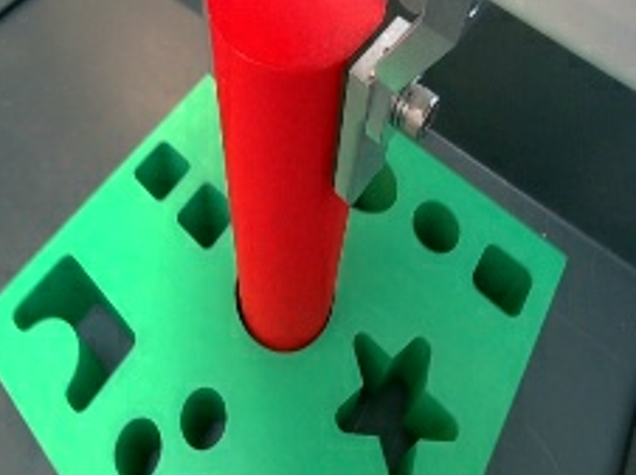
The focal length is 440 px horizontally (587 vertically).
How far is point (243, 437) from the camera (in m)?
0.203
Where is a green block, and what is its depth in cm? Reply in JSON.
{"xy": [206, 417], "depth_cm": 23.7}
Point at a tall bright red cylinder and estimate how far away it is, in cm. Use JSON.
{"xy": [288, 7], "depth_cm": 11.7}
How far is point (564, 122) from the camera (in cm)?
27.8
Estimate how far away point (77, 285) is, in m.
0.264
